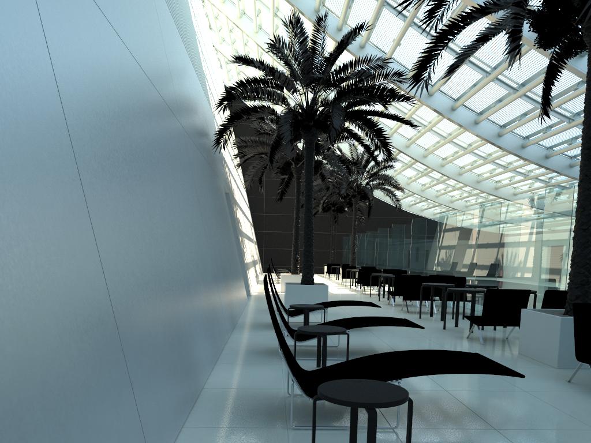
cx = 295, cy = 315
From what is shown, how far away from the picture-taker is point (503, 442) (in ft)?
12.1

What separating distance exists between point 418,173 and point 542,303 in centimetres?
2213

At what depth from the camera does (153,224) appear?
14.0 ft

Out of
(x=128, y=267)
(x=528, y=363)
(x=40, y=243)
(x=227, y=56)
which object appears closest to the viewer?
(x=40, y=243)

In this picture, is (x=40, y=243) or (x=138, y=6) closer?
(x=40, y=243)

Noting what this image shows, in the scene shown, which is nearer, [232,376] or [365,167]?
[232,376]

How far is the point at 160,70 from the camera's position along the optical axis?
21.3 feet

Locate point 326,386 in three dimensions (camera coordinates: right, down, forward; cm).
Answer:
(20, 45, 317)

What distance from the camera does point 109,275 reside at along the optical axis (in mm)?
2888

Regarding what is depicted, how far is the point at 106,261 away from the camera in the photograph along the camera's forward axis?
2877 mm

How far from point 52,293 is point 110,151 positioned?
1.67 meters

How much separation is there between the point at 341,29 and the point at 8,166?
17.9 m

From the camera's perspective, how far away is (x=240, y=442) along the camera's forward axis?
141 inches

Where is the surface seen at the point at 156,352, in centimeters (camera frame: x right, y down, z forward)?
(-98, 26, 353)

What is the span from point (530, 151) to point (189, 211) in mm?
15701

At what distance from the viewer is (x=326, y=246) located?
1444 inches

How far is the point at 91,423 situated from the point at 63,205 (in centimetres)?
105

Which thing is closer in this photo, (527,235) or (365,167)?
(527,235)

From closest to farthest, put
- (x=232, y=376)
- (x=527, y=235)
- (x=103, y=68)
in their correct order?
(x=103, y=68), (x=232, y=376), (x=527, y=235)

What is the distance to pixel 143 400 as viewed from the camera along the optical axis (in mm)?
3032

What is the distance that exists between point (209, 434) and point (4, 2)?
2791 mm

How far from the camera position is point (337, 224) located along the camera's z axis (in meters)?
36.5

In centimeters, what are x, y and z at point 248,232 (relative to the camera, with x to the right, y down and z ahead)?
(-231, -408, 2475)
